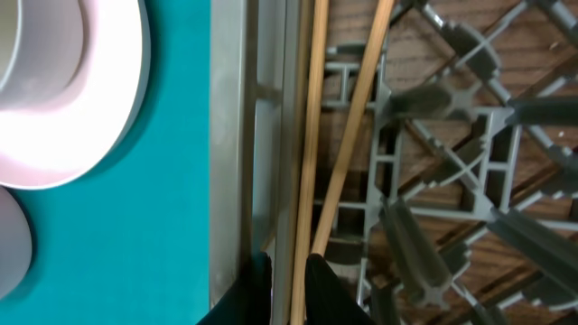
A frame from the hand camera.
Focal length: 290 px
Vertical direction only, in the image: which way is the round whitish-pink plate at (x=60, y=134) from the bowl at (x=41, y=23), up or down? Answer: down
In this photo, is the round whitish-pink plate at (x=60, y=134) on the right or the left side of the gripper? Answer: left
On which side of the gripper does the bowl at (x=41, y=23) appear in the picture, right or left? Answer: left
